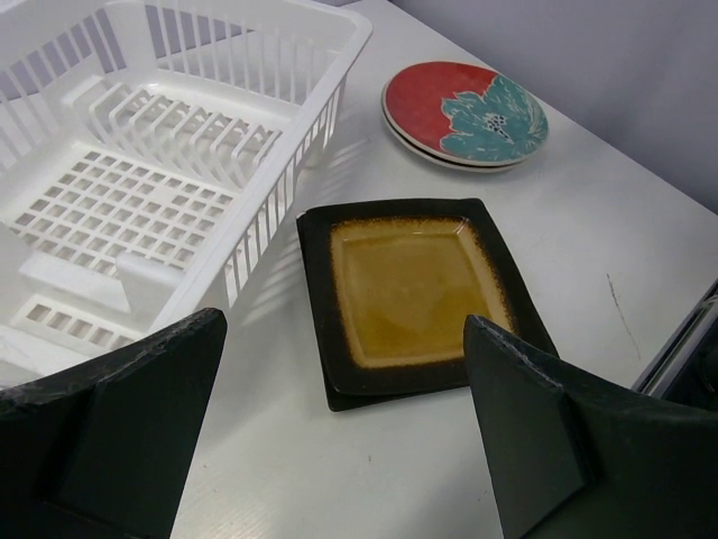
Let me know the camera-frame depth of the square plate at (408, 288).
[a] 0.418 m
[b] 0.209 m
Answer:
a
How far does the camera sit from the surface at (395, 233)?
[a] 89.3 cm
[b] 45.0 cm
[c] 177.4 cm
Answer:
b
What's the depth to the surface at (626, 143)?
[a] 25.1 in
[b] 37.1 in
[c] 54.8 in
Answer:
a
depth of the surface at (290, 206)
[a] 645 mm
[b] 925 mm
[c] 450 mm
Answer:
c
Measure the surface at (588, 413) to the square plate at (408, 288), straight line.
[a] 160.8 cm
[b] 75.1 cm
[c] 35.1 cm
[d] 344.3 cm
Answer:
c
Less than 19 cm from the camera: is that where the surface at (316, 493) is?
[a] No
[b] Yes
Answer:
a
